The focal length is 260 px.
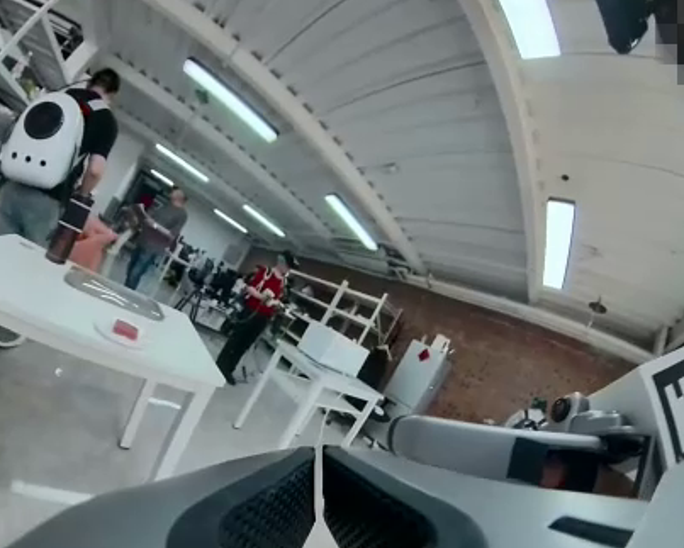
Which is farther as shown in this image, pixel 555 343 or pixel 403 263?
pixel 403 263

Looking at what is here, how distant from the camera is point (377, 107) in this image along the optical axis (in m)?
2.225

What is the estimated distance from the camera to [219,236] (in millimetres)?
5972

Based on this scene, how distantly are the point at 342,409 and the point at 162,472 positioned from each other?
132.7 centimetres

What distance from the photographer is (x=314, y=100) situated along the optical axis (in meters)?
2.454

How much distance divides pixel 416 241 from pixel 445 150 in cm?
194.2

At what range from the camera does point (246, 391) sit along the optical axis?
2457 millimetres

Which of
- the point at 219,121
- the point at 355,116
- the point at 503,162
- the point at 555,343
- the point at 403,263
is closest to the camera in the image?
the point at 503,162

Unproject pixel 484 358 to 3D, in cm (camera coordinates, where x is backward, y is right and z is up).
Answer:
(-335.7, 207.8, -115.8)

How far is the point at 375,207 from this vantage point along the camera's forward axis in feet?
11.515

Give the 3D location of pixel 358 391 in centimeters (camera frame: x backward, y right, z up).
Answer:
(-166.2, 12.8, -80.7)

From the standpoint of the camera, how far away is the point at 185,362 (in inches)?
23.50

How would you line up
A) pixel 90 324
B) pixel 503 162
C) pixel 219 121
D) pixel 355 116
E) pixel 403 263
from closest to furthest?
1. pixel 90 324
2. pixel 503 162
3. pixel 355 116
4. pixel 219 121
5. pixel 403 263

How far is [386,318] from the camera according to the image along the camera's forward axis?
447.9cm

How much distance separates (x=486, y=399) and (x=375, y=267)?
302.9 cm

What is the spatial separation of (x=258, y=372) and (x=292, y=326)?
6.715ft

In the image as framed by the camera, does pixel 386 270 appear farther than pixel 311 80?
Yes

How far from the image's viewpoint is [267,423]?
2.008 metres

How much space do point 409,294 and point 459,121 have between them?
10.241 feet

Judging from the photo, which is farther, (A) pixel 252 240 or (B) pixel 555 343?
(A) pixel 252 240

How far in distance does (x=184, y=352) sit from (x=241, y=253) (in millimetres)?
5878

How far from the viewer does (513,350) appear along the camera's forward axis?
10.518 feet

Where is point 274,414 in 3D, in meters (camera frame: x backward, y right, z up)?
(-2.256, -0.668, -1.398)
